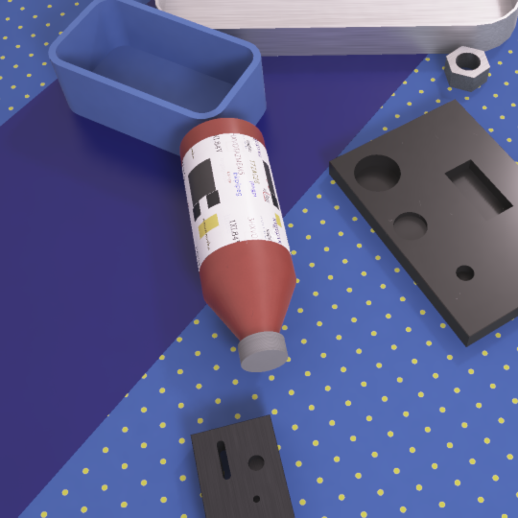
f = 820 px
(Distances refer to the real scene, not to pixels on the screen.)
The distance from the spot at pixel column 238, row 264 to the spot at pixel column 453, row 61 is 27.6 cm.
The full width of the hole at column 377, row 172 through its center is 3.5 cm.
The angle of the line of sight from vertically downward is 32°.
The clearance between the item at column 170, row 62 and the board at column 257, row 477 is 21.6 cm.
